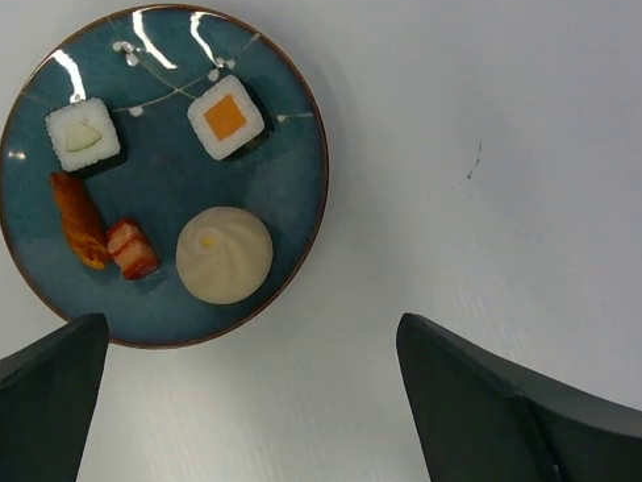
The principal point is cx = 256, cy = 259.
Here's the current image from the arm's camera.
Quick one: the food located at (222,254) relative to the gripper fingertips, in mm, axes x right, y down, z forward? (-17, -22, 139)
